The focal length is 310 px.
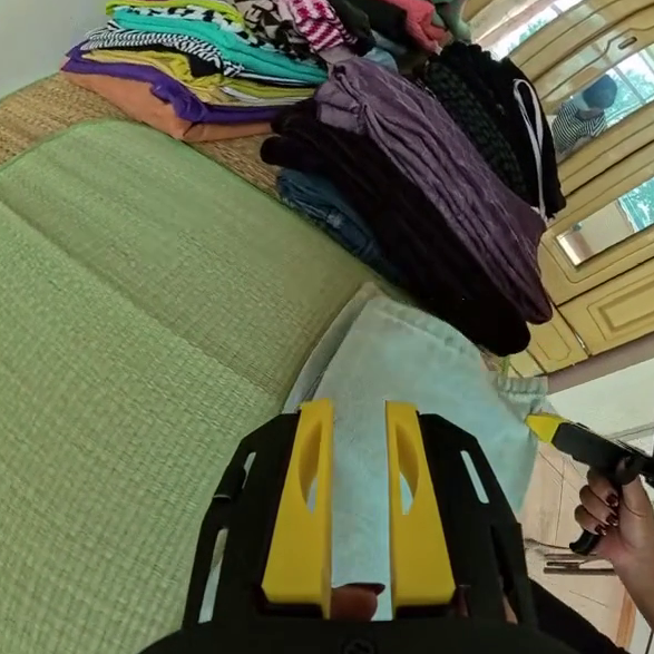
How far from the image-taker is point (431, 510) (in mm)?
67

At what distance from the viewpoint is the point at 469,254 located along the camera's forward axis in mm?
428

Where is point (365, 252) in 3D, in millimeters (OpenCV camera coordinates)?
(57, -115, 479)

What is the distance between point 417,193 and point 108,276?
1.281ft

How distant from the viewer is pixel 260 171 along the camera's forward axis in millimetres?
509

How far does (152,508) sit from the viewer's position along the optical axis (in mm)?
229

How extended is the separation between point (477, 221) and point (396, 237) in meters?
0.123

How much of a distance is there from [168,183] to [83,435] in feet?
1.160

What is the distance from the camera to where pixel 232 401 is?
309 mm

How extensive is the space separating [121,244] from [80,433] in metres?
0.223

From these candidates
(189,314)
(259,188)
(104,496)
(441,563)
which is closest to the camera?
(441,563)

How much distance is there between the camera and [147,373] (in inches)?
11.32

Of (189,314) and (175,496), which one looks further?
(189,314)

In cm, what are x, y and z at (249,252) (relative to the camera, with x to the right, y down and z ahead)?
(-10.2, -10.1, 41.3)

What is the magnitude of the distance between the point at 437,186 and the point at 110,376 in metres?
0.446

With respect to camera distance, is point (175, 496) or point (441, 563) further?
point (175, 496)

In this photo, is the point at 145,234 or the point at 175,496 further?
the point at 145,234

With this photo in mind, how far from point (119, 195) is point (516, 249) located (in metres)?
0.573

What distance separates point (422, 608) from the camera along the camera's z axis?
0.045 metres

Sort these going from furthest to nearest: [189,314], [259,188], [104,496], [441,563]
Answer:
1. [259,188]
2. [189,314]
3. [104,496]
4. [441,563]

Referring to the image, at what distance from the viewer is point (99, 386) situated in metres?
0.263

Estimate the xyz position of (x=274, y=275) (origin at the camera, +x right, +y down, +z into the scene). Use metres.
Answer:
(-0.067, -0.068, 0.411)

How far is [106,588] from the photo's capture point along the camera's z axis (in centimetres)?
17.2
